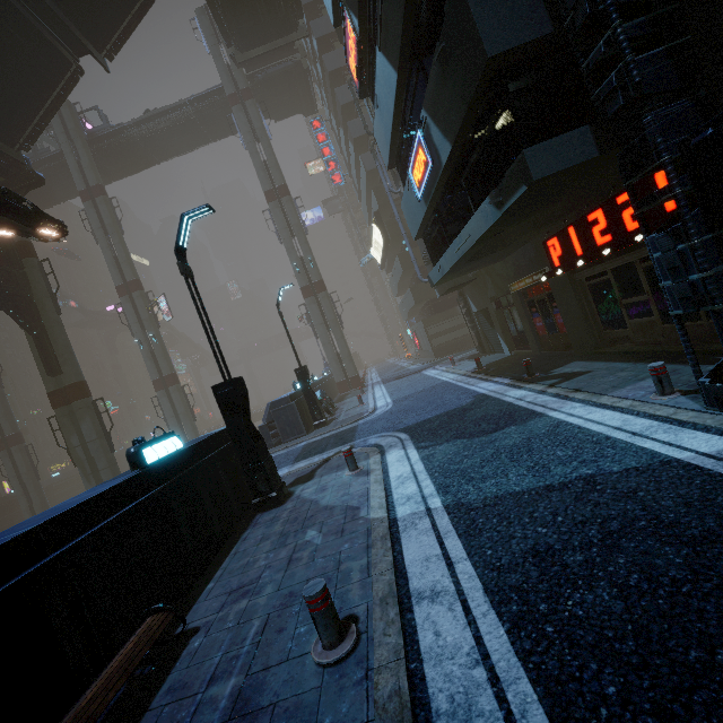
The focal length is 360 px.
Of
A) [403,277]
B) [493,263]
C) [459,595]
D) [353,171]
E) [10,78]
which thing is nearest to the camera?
[459,595]

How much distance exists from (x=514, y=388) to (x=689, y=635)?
883 centimetres

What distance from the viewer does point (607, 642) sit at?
252cm

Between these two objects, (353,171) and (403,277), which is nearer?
(403,277)

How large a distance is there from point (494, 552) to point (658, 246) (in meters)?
4.53

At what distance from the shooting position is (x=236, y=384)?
26.4 ft

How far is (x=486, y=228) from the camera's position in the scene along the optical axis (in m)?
7.76

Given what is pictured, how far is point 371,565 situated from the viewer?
449cm

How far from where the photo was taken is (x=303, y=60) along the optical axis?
3256cm

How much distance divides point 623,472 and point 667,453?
0.63 metres

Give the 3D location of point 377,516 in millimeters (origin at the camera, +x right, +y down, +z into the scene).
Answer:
(258, 2444, 5688)

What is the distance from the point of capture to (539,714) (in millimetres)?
2244

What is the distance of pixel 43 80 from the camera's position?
19469mm

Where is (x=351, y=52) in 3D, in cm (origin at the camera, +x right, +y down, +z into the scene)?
(-35, -1112, 1301)

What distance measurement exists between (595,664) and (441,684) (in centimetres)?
108

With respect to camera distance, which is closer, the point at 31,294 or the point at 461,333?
the point at 31,294

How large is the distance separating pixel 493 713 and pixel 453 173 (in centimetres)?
984

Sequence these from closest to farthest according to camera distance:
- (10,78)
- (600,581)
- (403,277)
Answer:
(600,581) → (10,78) → (403,277)

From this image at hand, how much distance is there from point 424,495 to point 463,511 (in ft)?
3.34

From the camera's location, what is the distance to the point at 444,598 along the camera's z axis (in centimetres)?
350

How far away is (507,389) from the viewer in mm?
10891

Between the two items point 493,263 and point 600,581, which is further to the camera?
point 493,263

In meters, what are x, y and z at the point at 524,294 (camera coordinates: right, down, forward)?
(6.33, -2.61, 14.02)
